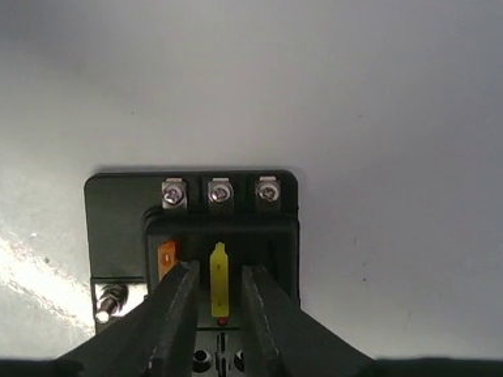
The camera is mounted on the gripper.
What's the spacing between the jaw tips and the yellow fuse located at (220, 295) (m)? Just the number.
0.013
